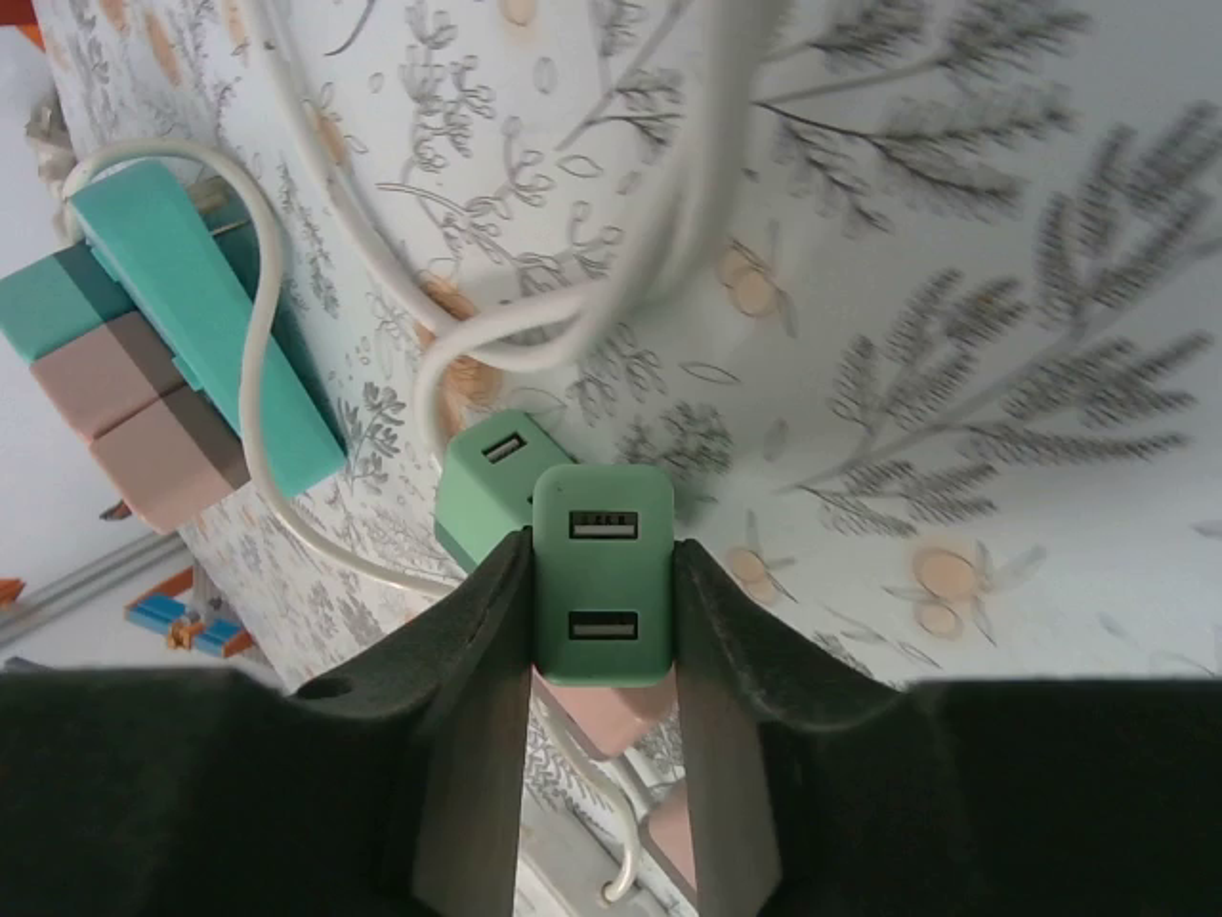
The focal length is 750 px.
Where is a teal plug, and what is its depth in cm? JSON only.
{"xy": [604, 516], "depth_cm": 13.4}
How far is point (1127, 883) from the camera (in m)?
0.029
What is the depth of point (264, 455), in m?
0.267
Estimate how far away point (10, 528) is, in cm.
71.4
